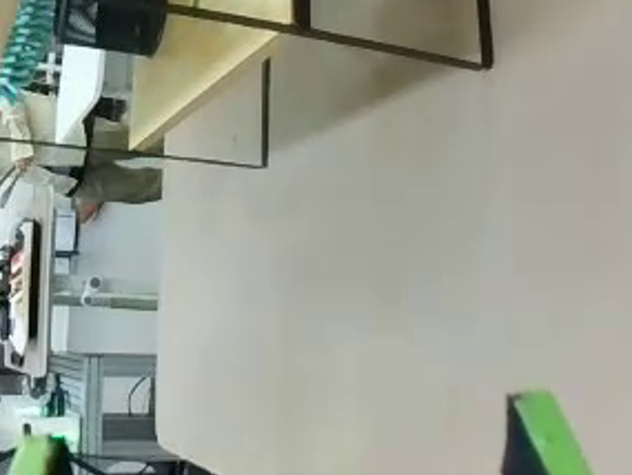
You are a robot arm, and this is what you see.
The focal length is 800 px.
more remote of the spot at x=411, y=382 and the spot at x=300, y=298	the spot at x=300, y=298
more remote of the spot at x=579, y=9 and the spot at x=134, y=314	the spot at x=134, y=314
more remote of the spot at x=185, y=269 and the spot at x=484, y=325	the spot at x=185, y=269
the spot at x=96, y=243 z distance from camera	4.72 meters
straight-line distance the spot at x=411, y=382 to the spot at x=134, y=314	2.77 meters
